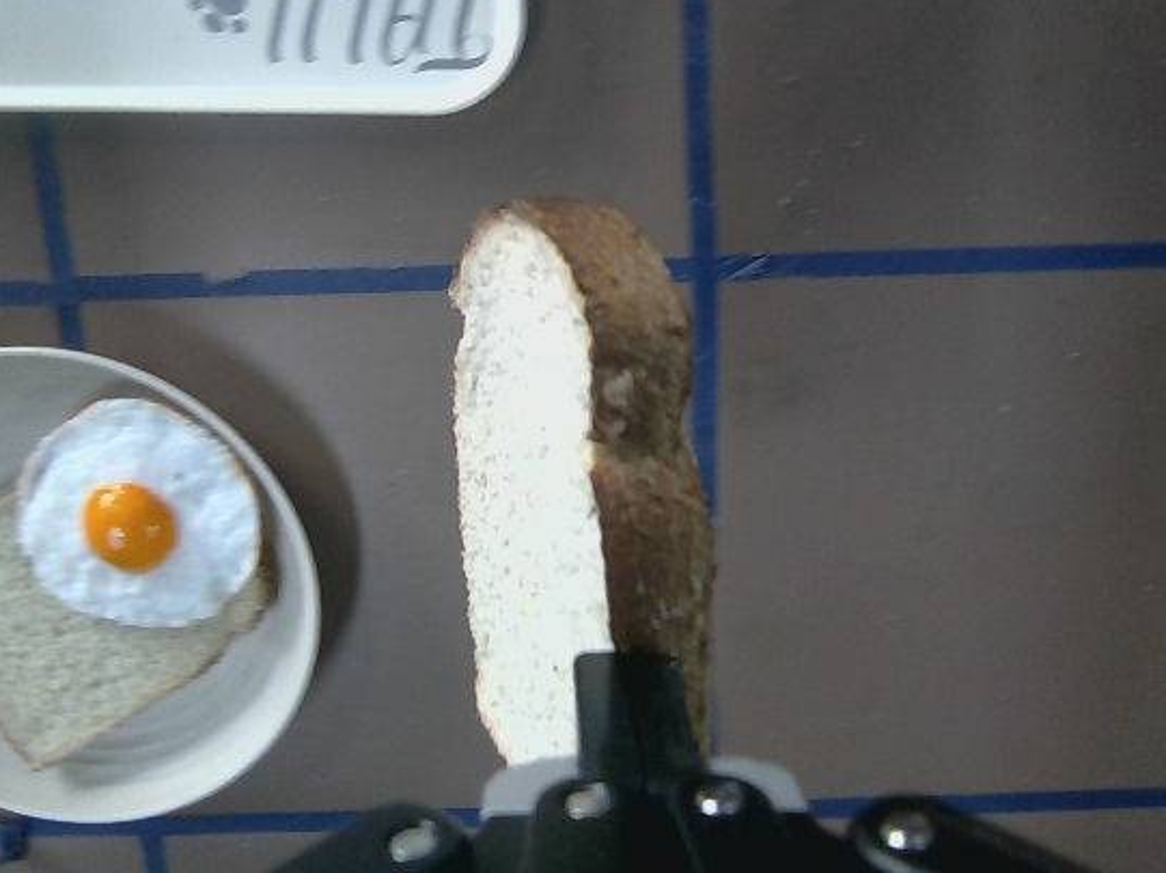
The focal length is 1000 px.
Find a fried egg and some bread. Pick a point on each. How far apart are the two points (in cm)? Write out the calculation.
Fried egg: at (136, 501), depth ≈ 36.4 cm
Bread: at (585, 529), depth ≈ 16.6 cm
Difference in the image plane ≈ 15.7 cm
Depth difference = 36.4 − 16.6 = 19.8 cm
Total distance = √(difference in the image plane² + depth difference²) = √(15.7² + 19.8²) = 25.3 cm
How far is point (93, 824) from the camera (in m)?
0.433
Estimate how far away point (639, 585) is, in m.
0.161
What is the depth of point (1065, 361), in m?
0.382
